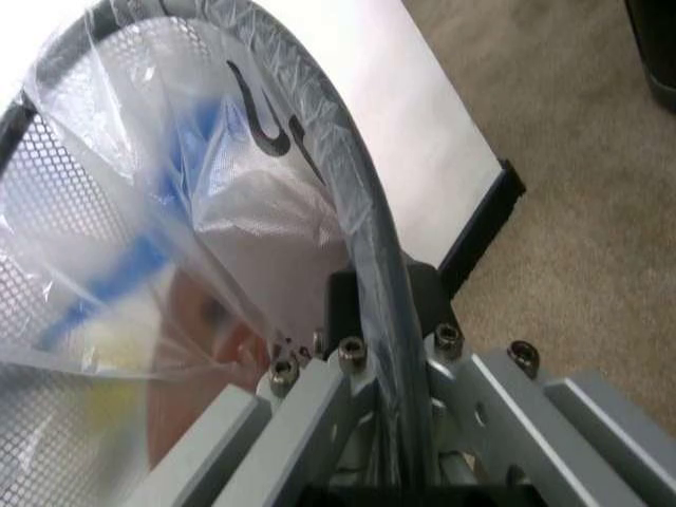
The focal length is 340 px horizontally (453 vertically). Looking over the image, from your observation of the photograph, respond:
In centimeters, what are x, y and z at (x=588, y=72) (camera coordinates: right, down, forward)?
(42.1, -22.9, 56.2)

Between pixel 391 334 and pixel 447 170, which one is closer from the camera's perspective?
pixel 391 334

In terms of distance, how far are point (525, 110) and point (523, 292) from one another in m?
0.311

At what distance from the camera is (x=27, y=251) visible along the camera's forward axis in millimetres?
165

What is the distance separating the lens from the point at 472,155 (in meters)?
0.513

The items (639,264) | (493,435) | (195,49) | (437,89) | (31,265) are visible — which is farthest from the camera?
(437,89)

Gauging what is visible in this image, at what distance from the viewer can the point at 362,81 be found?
17.38 inches

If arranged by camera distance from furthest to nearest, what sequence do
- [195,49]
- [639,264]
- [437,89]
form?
[437,89] > [639,264] > [195,49]

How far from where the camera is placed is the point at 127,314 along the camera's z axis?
0.185 meters

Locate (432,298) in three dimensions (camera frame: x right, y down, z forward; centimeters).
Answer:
(3.0, 1.0, 10.6)

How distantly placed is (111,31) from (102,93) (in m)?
0.021

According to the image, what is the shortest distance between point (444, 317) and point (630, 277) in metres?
0.402

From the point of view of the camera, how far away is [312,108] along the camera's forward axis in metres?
0.106

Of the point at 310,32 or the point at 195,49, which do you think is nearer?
the point at 195,49

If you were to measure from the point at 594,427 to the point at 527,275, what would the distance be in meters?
0.459

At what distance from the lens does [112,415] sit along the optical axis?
183 millimetres

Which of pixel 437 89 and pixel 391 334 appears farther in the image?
pixel 437 89

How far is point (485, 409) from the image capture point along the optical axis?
0.077 m

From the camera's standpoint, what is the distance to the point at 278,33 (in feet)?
0.365

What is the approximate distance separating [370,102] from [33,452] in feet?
1.346

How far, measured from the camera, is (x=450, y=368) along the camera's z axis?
0.086m

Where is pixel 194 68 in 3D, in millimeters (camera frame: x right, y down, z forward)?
(-56, -56, 136)
